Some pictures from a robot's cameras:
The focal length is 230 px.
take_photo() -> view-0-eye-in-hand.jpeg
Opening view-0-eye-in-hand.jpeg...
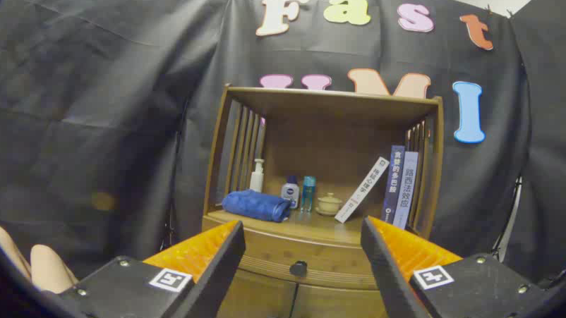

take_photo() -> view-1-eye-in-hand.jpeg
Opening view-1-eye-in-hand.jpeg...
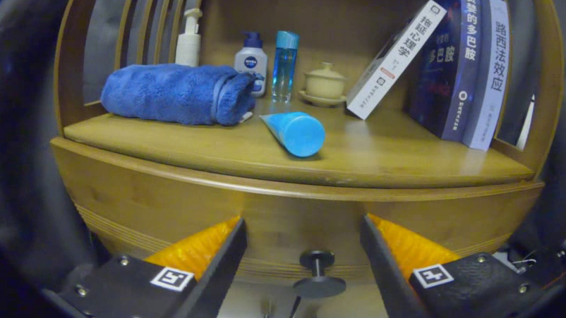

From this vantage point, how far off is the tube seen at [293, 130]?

~6.0 inches.

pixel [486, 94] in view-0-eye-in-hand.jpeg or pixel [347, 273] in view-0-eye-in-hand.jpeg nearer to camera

Pixel [347, 273] in view-0-eye-in-hand.jpeg.

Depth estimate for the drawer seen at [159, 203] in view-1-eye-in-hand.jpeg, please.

~5.8 inches.

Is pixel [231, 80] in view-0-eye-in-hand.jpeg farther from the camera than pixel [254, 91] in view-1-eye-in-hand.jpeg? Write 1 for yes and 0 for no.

1

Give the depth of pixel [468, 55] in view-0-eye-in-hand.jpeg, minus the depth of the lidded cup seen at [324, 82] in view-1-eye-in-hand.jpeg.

14.2 inches.

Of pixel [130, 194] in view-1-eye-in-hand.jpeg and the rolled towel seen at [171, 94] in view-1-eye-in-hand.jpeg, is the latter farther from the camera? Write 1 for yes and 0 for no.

1

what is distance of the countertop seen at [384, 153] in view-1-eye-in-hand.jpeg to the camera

~7.6 inches.

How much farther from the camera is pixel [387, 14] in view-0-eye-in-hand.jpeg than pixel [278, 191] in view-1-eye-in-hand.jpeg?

27.1 inches.

